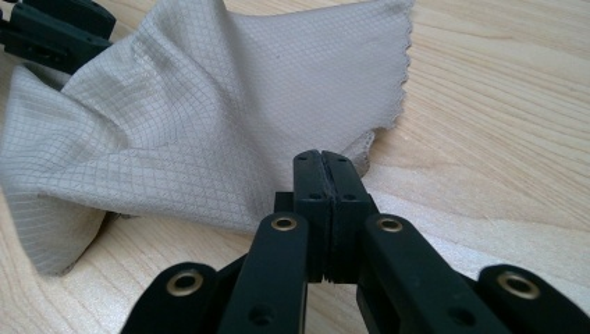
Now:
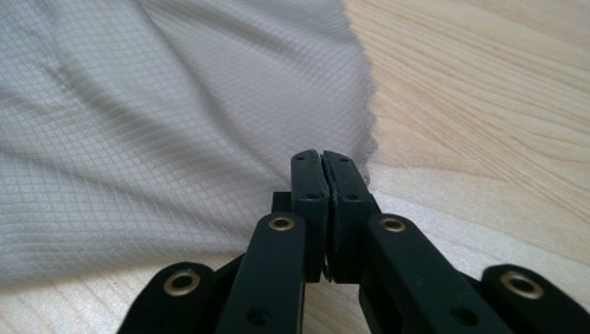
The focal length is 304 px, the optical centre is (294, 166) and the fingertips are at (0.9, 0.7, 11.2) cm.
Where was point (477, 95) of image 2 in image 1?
[558, 140]
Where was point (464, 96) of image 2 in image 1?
[541, 141]
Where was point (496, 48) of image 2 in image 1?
[571, 88]
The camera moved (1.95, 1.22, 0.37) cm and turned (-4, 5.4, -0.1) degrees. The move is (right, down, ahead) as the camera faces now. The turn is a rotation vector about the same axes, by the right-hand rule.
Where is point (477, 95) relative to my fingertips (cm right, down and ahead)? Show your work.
Match in image 1: (558, 140)
Lens distortion: small
Without the rotation = (558, 140) rotated by (4, -5.4, 0.1) degrees = (513, 122)
Disparity in x = 513 − 477 = 36 px
Pixels from centre = 513 − 294 = 219 px
Depth = (focal length × move right − pixels from centre × move ahead) / disparity = (304 × 1.95 − 219 × 0.37) / 36 = (592.8 − 81.03) / 36 = 511.77 / 36 = 14.2 cm
Right of the camera ≈ 8.7 cm
Down from the camera ≈ -3.4 cm
From the fingertips = (right, down, depth) − fingertips = (8.7, -3.4, 14.2) − (0.9, 0.7, 11.2) = (7.8, -4.1, 3.0) cm
Between the fingers? no
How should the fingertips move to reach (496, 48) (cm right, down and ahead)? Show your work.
Match in image 1: (571, 88)
Lens distortion: small
Without the rotation = (571, 88) rotated by (4, -5.4, 0.1) degrees = (527, 72)
Disparity in x = 527 − 496 = 31 px
Pixels from centre = 527 − 294 = 233 px
Depth = (focal length × move right − pixels from centre × move ahead) / disparity = (304 × 1.95 − 233 × 0.37) / 31 = (592.8 − 86.21) / 31 = 506.59 / 31 = 16.3 cm
Right of the camera ≈ 10.9 cm
Down from the camera ≈ -6.5 cm
From the fingertips = (right, down, depth) − fingertips = (10.9, -6.5, 16.3) − (0.9, 0.7, 11.2) = (10.0, -7.2, 5.1) cm
Between the fingers? no
